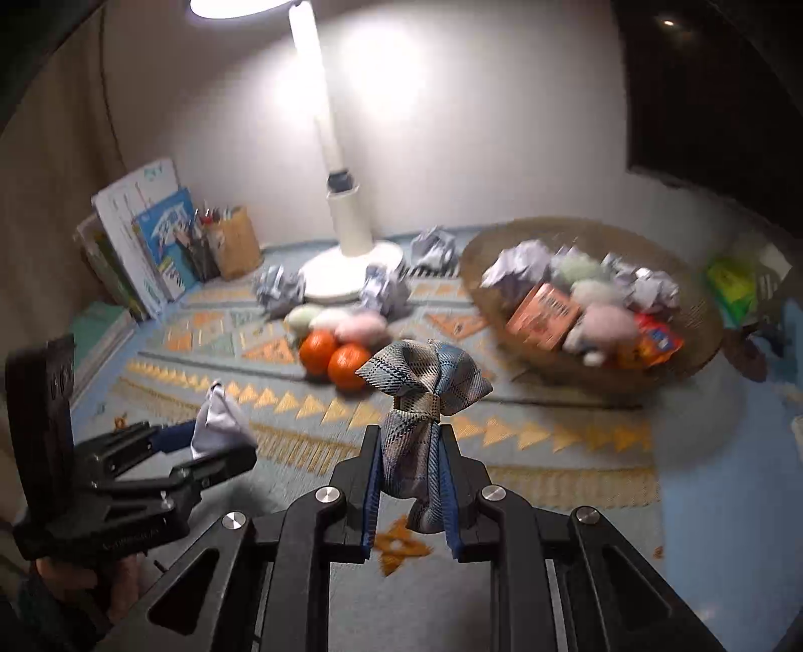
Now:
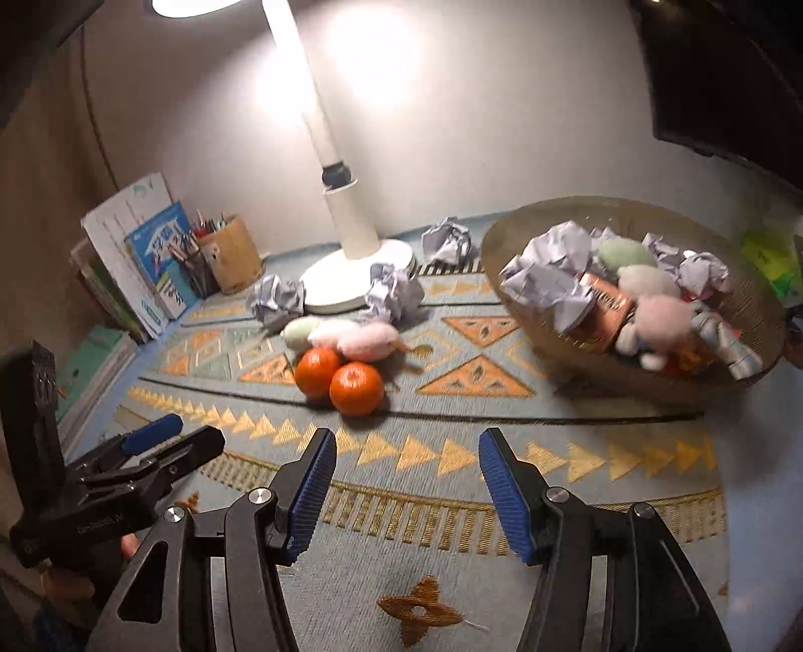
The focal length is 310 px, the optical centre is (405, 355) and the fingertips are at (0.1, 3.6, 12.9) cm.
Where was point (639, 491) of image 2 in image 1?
[579, 461]
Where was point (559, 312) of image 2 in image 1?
[518, 315]
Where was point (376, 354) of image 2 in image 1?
[369, 341]
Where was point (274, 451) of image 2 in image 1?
[276, 418]
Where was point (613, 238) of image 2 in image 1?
[575, 256]
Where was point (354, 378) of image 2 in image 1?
[348, 359]
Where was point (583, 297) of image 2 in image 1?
[540, 303]
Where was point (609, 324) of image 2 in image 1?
[558, 327]
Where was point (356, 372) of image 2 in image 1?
[350, 354]
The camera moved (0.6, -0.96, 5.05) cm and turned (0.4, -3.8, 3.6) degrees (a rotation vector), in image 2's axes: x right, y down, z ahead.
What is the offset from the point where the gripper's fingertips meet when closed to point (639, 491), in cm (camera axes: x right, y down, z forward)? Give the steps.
Match in image 1: (579, 461)
Lens distortion: too large to triangulate
Depth by eye ≈ 12.9 cm
Right of the camera ≈ 13.6 cm
Down from the camera ≈ 7.9 cm
Offset = (right, down, depth) − fingertips = (13.6, 7.9, 12.9) − (0.1, 3.6, 12.9) = (13.5, 4.3, 0.0) cm
If I closed now, would that point be between the fingertips? no
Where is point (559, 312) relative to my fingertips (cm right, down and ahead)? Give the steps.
Match in image 1: (518, 315)
Lens distortion: too large to triangulate
Depth by eye ≈ 17.0 cm
Right of the camera ≈ 9.3 cm
Down from the camera ≈ -2.6 cm
Offset = (right, down, depth) − fingertips = (9.3, -2.6, 17.0) − (0.1, 3.6, 12.9) = (9.2, -6.2, 4.1) cm
If I closed now, would that point be between the fingertips? no
